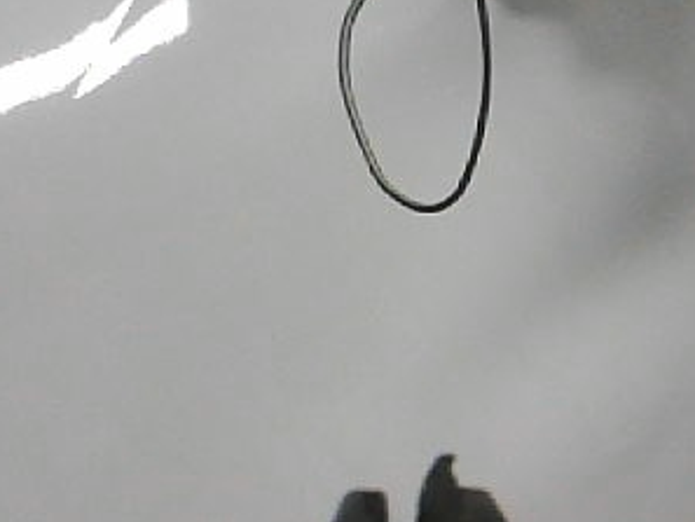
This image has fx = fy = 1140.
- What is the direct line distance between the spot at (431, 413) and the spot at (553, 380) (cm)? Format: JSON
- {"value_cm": 5.3}
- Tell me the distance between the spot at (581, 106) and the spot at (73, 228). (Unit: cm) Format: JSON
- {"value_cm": 19.2}
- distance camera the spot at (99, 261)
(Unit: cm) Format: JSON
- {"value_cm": 36.0}
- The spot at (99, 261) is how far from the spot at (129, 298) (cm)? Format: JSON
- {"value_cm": 1.5}
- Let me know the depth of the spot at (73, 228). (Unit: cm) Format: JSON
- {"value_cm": 35.6}
